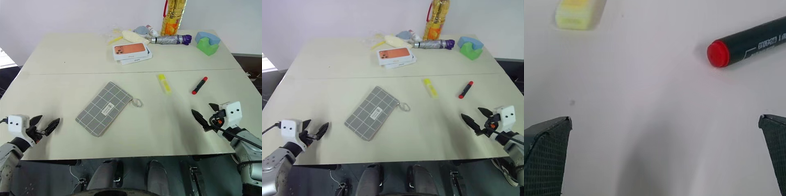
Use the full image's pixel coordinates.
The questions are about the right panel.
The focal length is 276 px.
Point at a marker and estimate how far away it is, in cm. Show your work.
Location: (775, 33)
Opposite edges: (771, 20), (779, 44)
Apparent size = sqrt((779 - 771)**2 + (44 - 20)**2) = 25 px
True size ~ 1.8 cm
Distance from the camera = focal length * true size / apparent size = 276 * 1.8 / 25 = 19.9 cm
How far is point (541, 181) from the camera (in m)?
0.072
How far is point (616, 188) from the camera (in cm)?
13.1
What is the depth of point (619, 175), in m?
0.135
